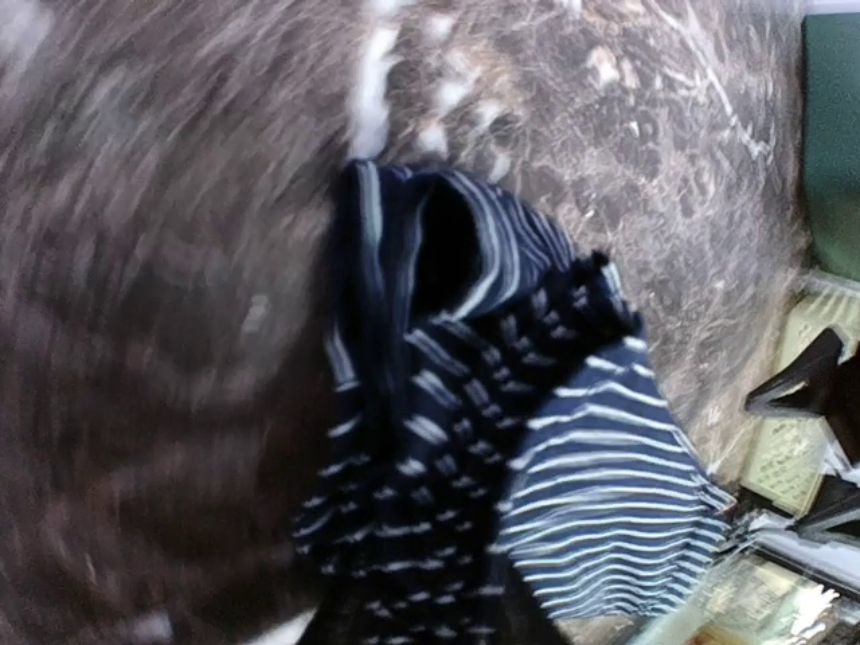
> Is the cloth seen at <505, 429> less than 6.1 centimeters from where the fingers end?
Yes.
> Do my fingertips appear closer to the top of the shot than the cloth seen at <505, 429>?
No.
